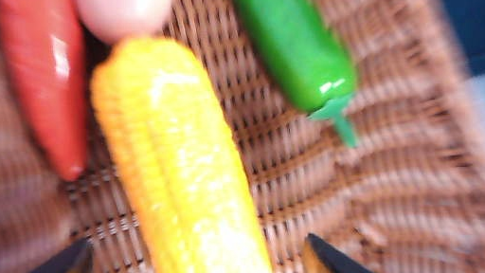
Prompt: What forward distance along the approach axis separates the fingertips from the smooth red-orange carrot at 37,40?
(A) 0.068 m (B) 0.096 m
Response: (A)

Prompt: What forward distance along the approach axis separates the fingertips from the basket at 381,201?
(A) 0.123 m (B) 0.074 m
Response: (B)

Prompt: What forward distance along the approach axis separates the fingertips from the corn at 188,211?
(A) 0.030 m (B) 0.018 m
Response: (A)

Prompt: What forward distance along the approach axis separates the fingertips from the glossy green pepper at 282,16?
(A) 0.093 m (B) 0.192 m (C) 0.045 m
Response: (A)

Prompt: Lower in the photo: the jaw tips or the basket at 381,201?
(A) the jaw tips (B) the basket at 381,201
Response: (A)

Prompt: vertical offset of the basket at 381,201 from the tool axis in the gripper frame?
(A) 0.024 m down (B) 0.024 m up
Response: (A)

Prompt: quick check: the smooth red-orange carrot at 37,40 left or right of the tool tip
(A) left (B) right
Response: (A)

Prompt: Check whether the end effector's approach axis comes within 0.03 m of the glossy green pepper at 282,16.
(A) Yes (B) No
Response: (B)

